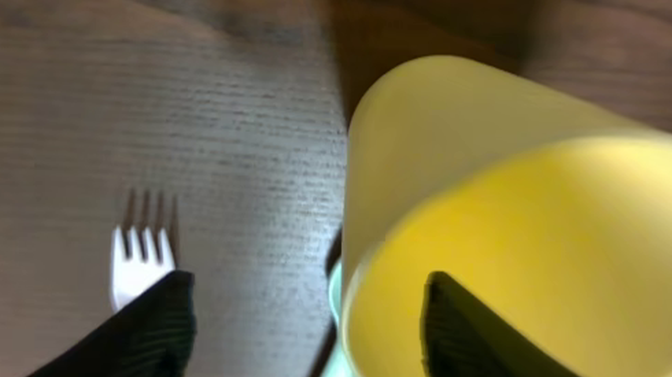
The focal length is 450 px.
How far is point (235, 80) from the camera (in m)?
0.150
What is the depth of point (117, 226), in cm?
17.4
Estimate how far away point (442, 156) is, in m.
0.079
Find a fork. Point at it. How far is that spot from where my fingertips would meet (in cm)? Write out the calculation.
Where the fingertips would meet: pixel (297, 295), depth ~ 9.5 cm
Fork: pixel (140, 265), depth ~ 17.9 cm
Forward = object depth - fingertip depth = 17.9 - 9.5 = 8.4 cm
Right of the fingertips ~ -6.4 cm
Down from the fingertips ~ 1.7 cm
Distance = sqrt(forward**2 + right**2 + down**2) = sqrt(8.4**2 + (-6.4)**2 + 1.7**2) = 10.7 cm
